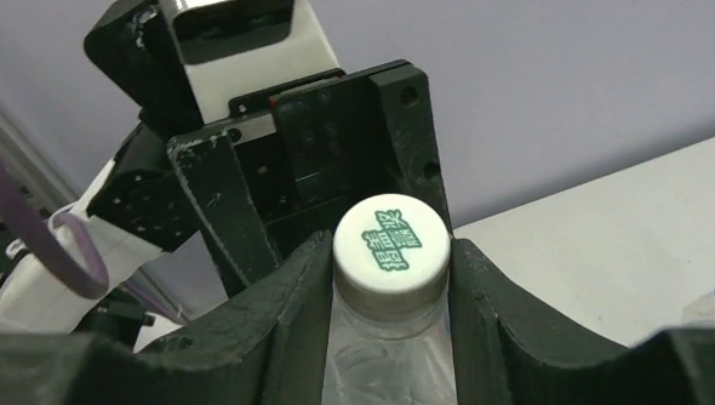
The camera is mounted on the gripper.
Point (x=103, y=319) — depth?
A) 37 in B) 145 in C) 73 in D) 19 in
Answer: D
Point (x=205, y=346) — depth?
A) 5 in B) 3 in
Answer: B
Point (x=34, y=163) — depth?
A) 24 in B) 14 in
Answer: A
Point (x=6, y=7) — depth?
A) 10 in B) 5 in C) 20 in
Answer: C
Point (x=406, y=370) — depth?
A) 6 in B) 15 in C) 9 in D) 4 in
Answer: A
